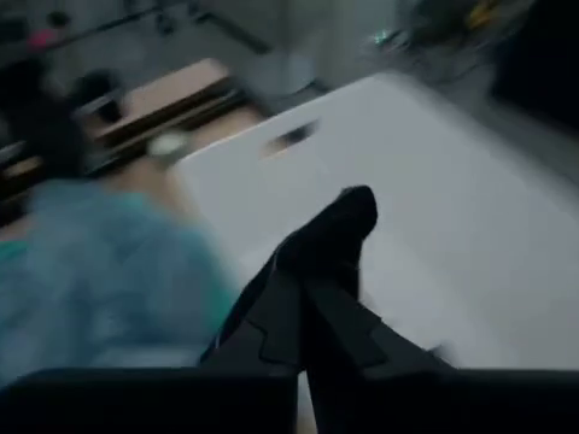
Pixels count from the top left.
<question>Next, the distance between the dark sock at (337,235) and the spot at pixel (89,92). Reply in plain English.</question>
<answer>A string stretched from the dark sock at (337,235) to the spot at pixel (89,92) would measure 433mm.</answer>
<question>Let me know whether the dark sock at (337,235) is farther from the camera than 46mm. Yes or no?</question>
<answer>yes</answer>
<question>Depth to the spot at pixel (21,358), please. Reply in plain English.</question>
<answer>The distance from the camera to the spot at pixel (21,358) is 365mm.</answer>
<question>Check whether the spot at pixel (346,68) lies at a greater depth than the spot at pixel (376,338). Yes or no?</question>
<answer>yes</answer>
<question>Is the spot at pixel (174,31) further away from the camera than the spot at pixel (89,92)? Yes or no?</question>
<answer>yes</answer>
